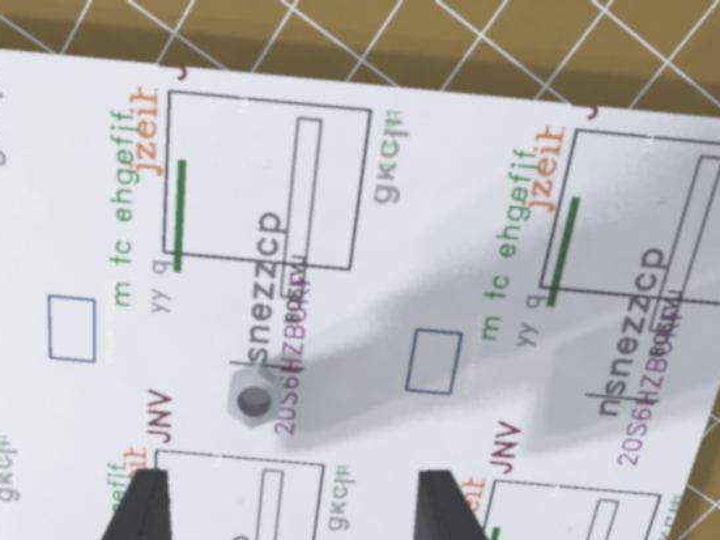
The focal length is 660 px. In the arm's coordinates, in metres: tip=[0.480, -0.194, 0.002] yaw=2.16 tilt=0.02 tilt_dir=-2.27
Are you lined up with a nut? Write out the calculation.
Nut: pixel (248, 409)
Spot straight below the gripper: (291, 452)
Gap right in the image ≈ -0.010 m
Gap up in the image ≈ 0.014 m
Image right, in the arm's axes = (cos(yaw), sin(yaw)) = (cos(2.16), sin(2.16)) = (-0.556, 0.831)
Image up, in the arm's axes = (-sin(yaw), cos(yaw)) = (-0.831, -0.556)
Move = gap right × image right + gap up × image up = -0.010 × (-0.556, 0.831) + 0.014 × (-0.831, -0.556) = (-0.006, -0.016) m
Goal = tip + move = (0.480, -0.194) + (-0.006, -0.016) = (0.474, -0.210) m
Distance to move = √((-0.006)² + (-0.016)²) = 0.017 m
Lined up (within 0.02 m)? 0.017 < 0.02, so yes
